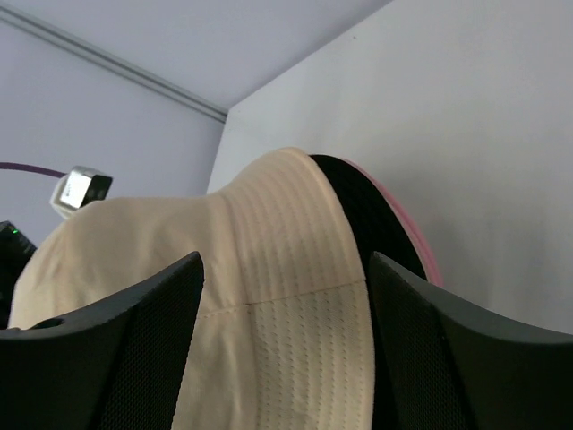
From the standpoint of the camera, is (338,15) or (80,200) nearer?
(80,200)

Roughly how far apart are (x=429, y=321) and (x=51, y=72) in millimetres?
909

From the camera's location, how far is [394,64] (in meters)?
0.44

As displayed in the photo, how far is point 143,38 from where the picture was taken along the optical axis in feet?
2.29

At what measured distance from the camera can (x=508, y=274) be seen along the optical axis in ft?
0.87

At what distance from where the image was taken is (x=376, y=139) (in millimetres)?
427

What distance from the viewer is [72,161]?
29.77 inches

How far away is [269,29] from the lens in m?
0.60

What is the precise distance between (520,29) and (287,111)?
0.39 meters

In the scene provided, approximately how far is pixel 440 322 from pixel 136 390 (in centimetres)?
7.5

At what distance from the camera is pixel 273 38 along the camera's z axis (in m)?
0.62

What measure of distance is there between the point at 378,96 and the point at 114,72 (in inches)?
25.59

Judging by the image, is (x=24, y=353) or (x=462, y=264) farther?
(x=462, y=264)

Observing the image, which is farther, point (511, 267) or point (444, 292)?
point (511, 267)

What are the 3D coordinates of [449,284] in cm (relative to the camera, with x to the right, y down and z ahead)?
(13.7, 5.7, 30.0)

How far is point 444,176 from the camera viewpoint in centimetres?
33.4

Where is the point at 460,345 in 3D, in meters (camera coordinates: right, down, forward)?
(0.035, 0.026, 0.071)

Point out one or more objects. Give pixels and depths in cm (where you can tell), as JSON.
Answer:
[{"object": "black brim", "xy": [367, 216]}, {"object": "beige brim", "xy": [278, 270], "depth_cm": 18.0}]
